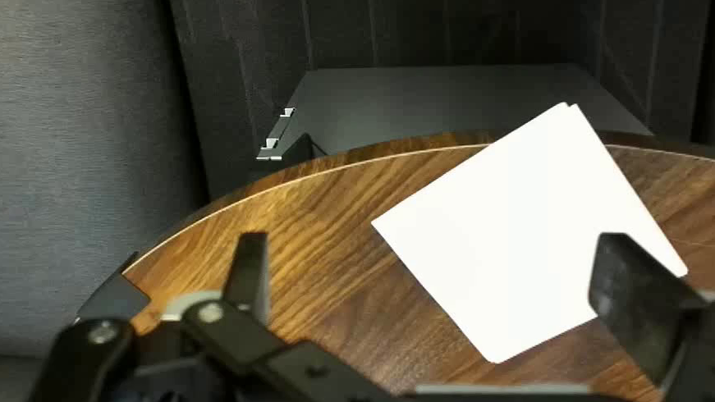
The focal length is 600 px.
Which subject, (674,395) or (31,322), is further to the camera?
(31,322)

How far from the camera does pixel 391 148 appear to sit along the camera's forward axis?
1.078 feet

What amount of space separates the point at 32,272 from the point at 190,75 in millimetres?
532

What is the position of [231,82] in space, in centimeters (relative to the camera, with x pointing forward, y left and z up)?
(132.2, 28.1, 26.5)

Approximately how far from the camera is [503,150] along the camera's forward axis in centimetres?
31.5

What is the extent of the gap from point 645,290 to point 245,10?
1221mm

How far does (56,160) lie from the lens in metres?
1.041

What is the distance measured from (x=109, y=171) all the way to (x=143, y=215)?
0.364 feet

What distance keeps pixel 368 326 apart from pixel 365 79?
34.69 inches

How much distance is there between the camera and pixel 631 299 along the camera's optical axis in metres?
0.146

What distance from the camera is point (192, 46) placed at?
4.237 ft

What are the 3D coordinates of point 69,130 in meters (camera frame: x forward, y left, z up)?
(1.016, 0.502, 0.122)

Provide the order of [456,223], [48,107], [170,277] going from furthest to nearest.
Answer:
[48,107], [170,277], [456,223]

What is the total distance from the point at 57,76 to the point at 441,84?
0.678 meters

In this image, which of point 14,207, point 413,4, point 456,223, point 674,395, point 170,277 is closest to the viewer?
point 674,395

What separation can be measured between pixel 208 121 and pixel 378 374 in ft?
3.567

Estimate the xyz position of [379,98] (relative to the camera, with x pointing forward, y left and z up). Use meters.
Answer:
(1.074, -0.038, 0.184)

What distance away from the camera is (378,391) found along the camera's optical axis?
8.8 centimetres

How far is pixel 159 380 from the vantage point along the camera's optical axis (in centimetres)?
10.8

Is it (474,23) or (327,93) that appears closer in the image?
(327,93)

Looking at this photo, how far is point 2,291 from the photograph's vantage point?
1.185 meters

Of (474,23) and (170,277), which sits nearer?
(170,277)

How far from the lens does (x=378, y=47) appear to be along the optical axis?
1.253 meters
